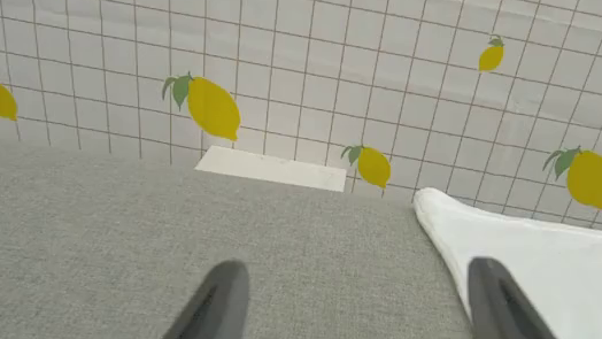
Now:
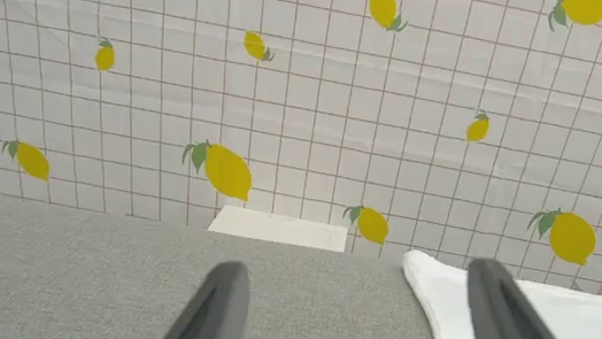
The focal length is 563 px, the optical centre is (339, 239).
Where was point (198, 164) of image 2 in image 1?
[180, 100]
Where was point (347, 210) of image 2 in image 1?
[346, 151]
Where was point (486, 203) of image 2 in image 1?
[498, 142]
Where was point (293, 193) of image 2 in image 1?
[286, 132]
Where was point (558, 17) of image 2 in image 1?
out of view
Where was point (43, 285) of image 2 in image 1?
out of view
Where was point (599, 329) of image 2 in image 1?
out of view
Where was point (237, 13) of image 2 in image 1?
out of view
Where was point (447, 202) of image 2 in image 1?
[456, 141]
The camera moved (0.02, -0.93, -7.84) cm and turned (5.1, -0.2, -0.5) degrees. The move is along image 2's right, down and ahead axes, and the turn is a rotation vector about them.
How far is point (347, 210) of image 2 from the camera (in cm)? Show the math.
Match in image 1: (346, 151)
Lens distortion: small
Without the rotation = (346, 151) rotated by (-5.1, 0.2, 0.5) degrees = (348, 202)
Parallax in y = 202 - 210 = -8 px, too small to triangulate
Depth ≈ 96.9 cm
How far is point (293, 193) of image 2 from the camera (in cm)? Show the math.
Match in image 1: (286, 132)
Lens distortion: small
Without the rotation = (286, 132) rotated by (-5.1, 0.2, 0.5) degrees = (289, 183)
Parallax in y = 183 - 193 = -10 px
Pixels from centre = 183 - 239 = -56 px
Depth = (focal length × move down - pixels from centre × move ahead) / parallax = (563 × (-0.93) - (-56) × (-7.84)) / (-10) = (-523.59 - 439.04) / (-10) = -962.63 / (-10) = 96.3 cm
